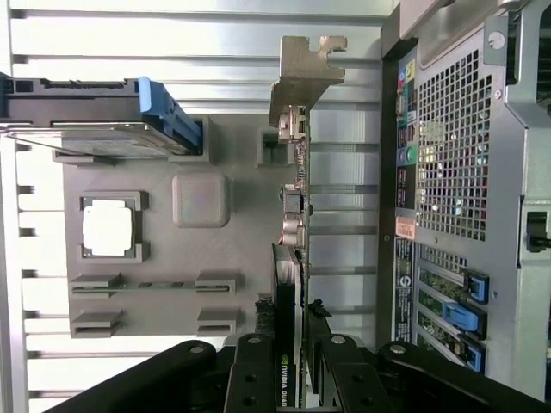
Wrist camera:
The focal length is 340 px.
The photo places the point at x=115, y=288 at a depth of 0.292m.
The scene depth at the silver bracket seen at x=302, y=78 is 0.119m.
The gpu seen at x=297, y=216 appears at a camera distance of 0.158m.
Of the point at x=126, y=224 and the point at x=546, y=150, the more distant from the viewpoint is the point at x=126, y=224.
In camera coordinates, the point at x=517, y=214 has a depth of 0.163m.
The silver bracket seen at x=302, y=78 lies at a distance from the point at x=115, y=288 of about 0.255m.
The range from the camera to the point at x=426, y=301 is 0.287m.
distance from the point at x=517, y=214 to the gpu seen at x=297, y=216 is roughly 0.108m
